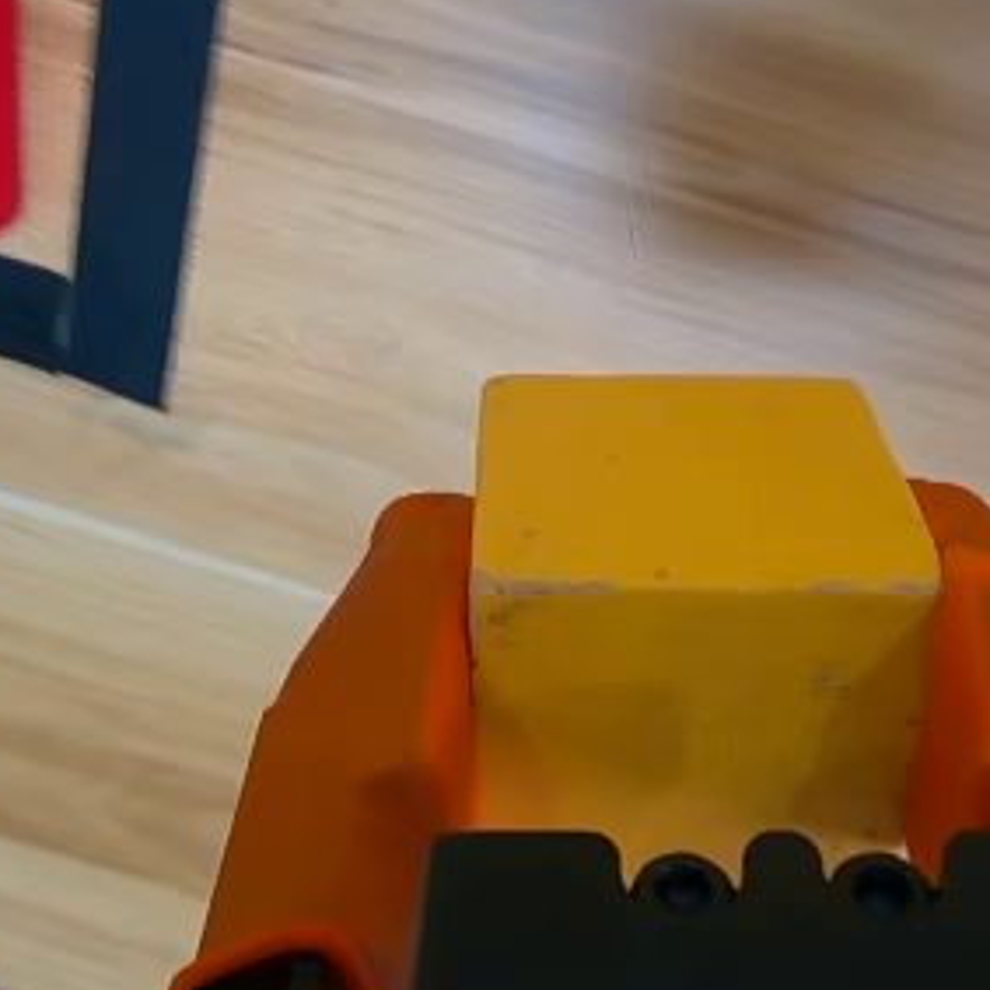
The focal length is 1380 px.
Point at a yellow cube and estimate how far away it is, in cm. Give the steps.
Position in the image: (701, 550)
Edges: (474, 626), (928, 626)
Apparent span = 928 - 474 = 454 px
Physical span ≈ 4.0 cm
Distance from the camera = focal length * physical span / apparent span = 1380 * 4.0 / 454 = 12.2 cm
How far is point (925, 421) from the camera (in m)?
0.228
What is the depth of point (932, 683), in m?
0.124
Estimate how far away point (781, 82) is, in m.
0.205
